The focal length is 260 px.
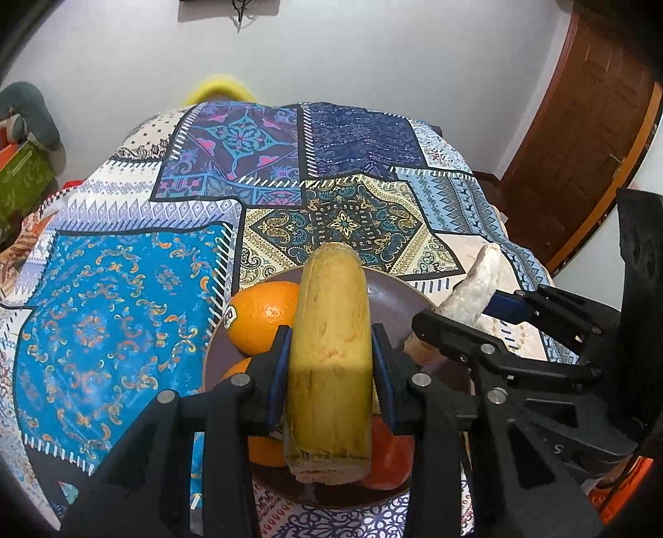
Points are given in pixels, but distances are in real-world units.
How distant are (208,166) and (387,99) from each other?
1.181 m

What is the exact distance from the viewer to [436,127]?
1.153 m

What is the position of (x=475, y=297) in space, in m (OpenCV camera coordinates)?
(0.075, 0.016, 0.118)

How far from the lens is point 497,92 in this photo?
1123mm

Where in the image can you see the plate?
[390, 290]

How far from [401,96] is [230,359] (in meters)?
1.408

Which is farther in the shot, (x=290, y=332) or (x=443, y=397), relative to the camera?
(x=290, y=332)

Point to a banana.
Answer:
(332,331)

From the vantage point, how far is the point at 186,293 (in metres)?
0.186

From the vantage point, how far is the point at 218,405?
2.48 inches

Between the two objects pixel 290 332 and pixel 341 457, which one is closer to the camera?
pixel 341 457

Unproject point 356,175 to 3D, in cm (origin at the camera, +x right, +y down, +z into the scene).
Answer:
(3.2, -12.6, 33.5)

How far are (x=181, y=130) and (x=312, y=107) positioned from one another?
25.0 centimetres

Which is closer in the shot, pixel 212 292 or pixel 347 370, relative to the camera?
pixel 347 370

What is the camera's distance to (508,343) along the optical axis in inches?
8.37

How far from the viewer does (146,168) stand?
0.824 feet

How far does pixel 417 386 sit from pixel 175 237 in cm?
25.5

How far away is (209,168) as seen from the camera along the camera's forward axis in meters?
0.278

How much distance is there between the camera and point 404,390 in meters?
0.074
